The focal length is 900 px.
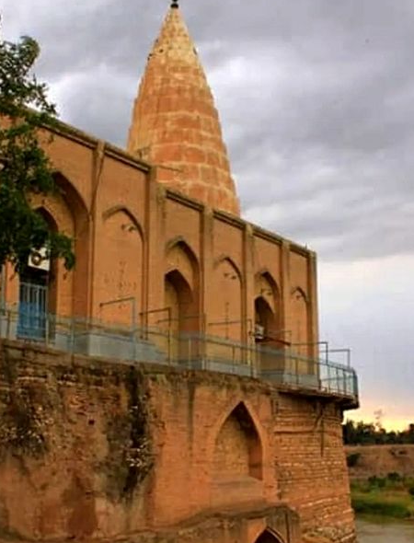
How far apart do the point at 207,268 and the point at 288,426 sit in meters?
4.23

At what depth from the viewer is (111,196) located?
17186 millimetres

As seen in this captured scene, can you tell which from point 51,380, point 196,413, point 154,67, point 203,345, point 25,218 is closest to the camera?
point 25,218

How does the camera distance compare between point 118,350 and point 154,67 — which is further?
point 154,67

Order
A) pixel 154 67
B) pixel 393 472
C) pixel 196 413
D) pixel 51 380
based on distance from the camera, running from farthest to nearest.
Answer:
pixel 393 472 > pixel 154 67 > pixel 196 413 > pixel 51 380

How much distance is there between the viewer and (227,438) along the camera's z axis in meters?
15.5

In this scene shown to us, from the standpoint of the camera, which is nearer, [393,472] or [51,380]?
[51,380]

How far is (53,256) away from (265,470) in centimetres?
787

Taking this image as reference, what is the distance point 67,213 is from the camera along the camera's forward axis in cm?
1647

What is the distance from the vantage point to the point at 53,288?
1625 cm

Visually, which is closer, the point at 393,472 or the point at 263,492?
the point at 263,492

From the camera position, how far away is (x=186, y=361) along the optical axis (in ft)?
59.6

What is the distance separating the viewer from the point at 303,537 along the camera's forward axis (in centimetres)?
1679

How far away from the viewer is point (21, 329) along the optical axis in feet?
47.5

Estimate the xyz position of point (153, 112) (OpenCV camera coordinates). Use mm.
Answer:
(-1384, -4079, 23165)

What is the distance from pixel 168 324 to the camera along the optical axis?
18.9 metres

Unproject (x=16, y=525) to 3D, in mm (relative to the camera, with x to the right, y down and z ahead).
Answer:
(-2349, 3119, 11135)

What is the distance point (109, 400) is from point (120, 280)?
468 cm

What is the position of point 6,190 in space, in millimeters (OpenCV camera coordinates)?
(-2022, -814, 9121)

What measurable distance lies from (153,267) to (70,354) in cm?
570

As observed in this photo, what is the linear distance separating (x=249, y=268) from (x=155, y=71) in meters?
6.29

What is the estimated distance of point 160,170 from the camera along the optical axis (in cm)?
2180

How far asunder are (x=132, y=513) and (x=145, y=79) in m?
14.1
